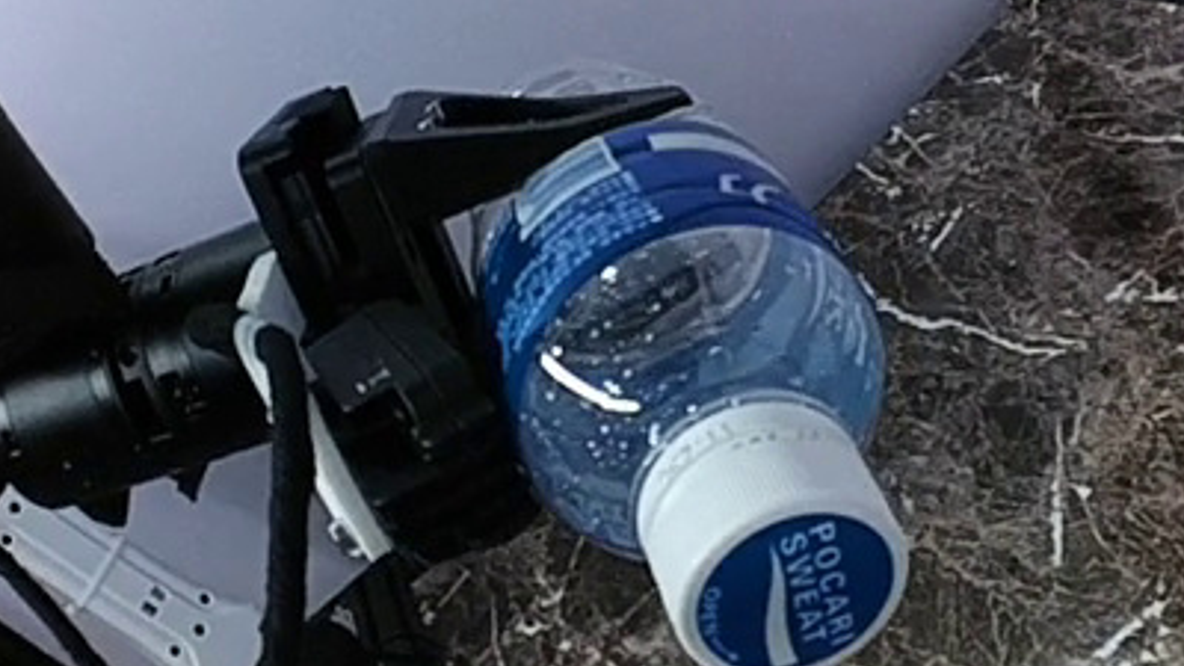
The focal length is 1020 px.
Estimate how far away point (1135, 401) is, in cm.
45.8
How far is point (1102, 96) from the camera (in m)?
0.627
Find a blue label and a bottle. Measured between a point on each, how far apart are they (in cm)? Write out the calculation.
Blue label: pixel (803, 584), depth ≈ 11.3 cm
Bottle: pixel (694, 353), depth ≈ 14.7 cm
Difference across the image ≈ 2.6 cm
Depth difference = 14.7 − 11.3 = 3.4 cm
Straight-line distance = √(difference across the image² + depth difference²) = √(2.6² + 3.4²) = 4.3 cm
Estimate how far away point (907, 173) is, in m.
0.714
